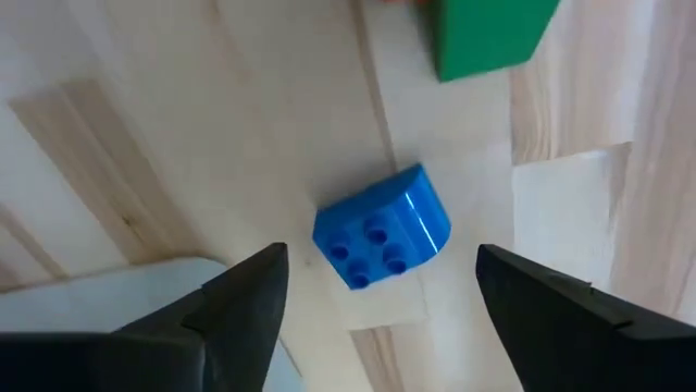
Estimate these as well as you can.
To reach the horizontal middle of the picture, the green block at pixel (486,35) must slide left.
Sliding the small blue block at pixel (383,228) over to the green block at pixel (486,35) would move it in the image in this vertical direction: up.
